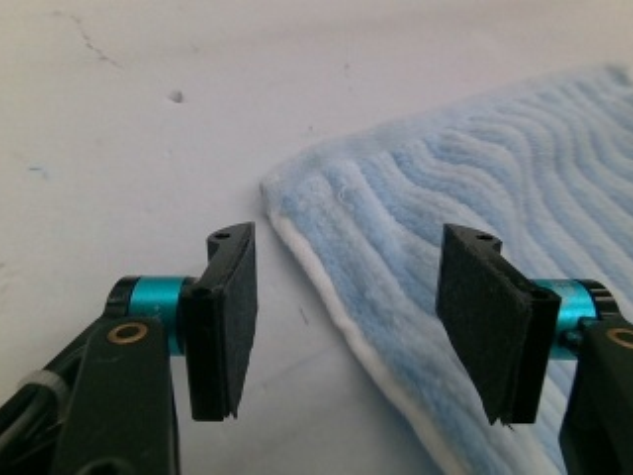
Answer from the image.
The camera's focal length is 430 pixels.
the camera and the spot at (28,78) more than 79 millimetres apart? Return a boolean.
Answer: true
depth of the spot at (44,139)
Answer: around 144 millimetres
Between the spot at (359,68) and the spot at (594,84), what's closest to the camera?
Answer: the spot at (359,68)
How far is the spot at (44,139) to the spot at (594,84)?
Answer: around 291 millimetres
